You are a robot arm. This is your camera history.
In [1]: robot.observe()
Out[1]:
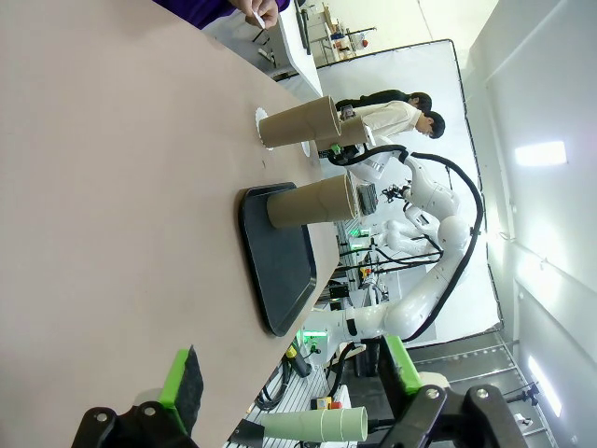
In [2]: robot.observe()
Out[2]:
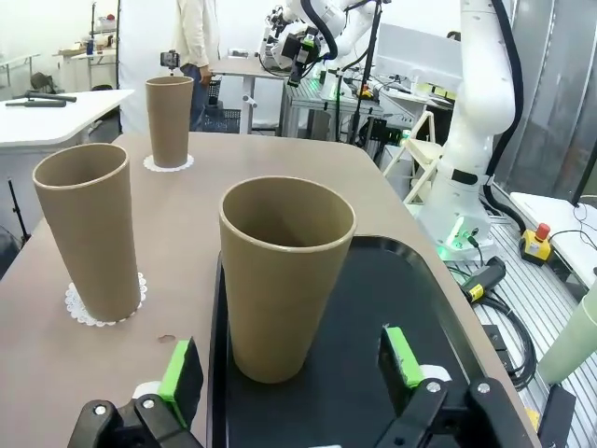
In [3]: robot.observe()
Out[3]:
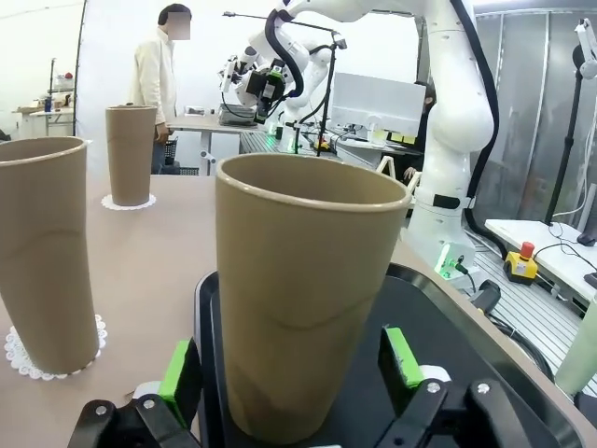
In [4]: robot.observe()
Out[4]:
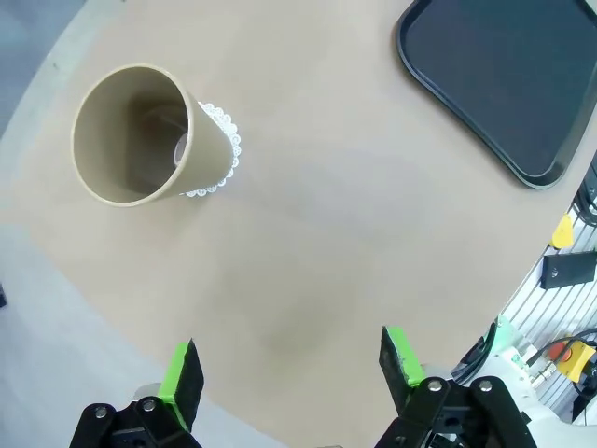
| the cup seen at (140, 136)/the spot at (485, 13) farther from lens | spot at (485, 13) |
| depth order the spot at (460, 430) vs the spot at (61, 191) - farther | spot at (61, 191) |
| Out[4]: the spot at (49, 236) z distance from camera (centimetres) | 33 |
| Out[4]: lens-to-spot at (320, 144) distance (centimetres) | 32 |
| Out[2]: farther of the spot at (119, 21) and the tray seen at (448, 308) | spot at (119, 21) |
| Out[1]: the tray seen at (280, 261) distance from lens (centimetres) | 65 |
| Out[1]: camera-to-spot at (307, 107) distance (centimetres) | 64 |
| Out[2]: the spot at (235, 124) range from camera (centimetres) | 255 |
